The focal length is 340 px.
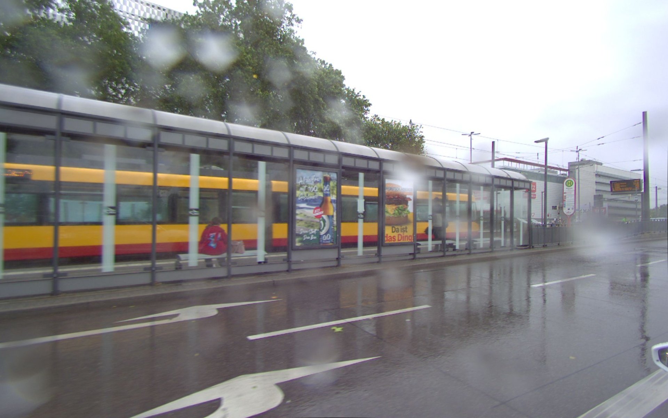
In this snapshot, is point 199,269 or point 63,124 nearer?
point 63,124

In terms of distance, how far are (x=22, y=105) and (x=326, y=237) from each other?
594cm

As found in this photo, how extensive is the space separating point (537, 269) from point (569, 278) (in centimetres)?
359

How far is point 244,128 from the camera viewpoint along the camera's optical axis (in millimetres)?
7496

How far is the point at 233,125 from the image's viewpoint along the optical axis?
290 inches

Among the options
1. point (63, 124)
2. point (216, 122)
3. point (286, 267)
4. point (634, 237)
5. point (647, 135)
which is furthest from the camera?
point (647, 135)

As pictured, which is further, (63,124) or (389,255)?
(389,255)

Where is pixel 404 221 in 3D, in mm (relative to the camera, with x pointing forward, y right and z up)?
(9892, 1946, -272)

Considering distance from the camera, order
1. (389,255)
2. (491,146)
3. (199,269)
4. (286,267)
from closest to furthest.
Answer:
1. (199,269)
2. (286,267)
3. (389,255)
4. (491,146)

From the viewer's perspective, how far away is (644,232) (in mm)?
22986

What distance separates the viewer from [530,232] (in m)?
14.2

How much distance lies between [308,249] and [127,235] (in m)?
7.33

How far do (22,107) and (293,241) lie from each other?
5.11 m

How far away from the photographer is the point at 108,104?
240 inches

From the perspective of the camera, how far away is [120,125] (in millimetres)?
5873

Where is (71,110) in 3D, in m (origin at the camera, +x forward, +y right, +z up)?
(5.49, -4.25, 1.54)

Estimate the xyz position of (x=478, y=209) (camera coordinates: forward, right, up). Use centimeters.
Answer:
(1216, 504, 6)

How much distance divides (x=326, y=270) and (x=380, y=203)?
8.49 feet

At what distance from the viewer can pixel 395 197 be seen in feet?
32.0

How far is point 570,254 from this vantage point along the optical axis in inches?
651

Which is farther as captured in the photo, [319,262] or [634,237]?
[634,237]

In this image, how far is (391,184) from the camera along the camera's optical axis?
960 centimetres

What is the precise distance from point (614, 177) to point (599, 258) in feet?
30.0
